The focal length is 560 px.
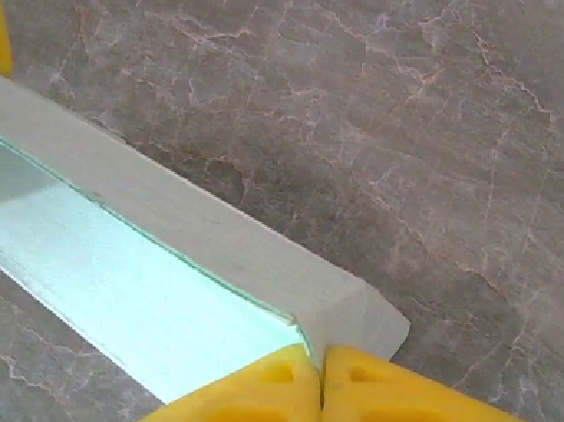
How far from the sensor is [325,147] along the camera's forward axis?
0.759 ft

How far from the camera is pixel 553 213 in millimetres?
199

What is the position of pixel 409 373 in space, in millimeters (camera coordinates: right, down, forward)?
(18, 23, 81)

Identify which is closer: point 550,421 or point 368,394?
point 368,394

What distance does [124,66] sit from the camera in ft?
0.89

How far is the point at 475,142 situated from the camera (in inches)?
8.34

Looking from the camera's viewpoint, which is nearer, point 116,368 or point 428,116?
point 428,116

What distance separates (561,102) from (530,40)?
28 mm

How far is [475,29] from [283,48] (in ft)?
0.27

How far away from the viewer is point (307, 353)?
8.8 centimetres

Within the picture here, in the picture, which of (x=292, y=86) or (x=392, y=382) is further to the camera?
(x=292, y=86)

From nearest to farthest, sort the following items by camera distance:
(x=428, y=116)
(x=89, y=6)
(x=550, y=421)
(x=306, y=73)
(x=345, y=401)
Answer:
1. (x=345, y=401)
2. (x=550, y=421)
3. (x=428, y=116)
4. (x=306, y=73)
5. (x=89, y=6)

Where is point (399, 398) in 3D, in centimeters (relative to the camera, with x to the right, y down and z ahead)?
(1.5, 2.4, 7.4)

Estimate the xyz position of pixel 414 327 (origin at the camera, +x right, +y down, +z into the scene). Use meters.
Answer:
(0.049, 0.043, 0.209)

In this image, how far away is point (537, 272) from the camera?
0.650 feet

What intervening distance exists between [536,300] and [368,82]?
10.7 cm

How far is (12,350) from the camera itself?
0.26 metres

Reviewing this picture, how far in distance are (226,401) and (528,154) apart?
0.558ft

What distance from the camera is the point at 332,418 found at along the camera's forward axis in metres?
0.07

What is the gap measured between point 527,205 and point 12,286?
228 mm

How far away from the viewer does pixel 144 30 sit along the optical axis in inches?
10.63

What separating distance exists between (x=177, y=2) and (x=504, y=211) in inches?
7.03

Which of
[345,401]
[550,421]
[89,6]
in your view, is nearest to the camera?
[345,401]
